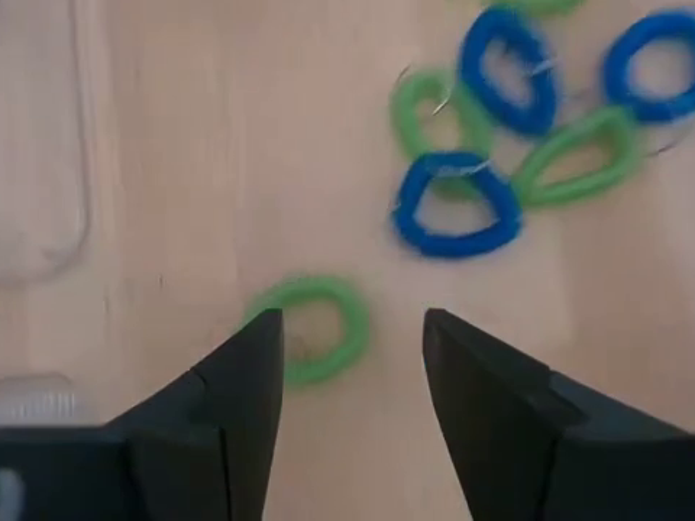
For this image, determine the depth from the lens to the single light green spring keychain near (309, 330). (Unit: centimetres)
From the lens, the single light green spring keychain near (309, 330) is about 20.2 centimeters away.

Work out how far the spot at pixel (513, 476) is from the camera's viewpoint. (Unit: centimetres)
The scene depth at the spot at pixel (513, 476) is 7.3 centimeters.

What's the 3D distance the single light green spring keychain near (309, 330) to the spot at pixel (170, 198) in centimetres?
The distance separating the single light green spring keychain near (309, 330) and the spot at pixel (170, 198) is roughly 8.4 centimeters.

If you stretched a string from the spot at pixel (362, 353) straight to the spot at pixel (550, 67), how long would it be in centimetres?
The direct distance between the spot at pixel (362, 353) and the spot at pixel (550, 67) works out to 15.3 centimeters.

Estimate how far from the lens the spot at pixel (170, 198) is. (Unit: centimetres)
In camera coordinates, the spot at pixel (170, 198) has a depth of 20.0 centimeters.

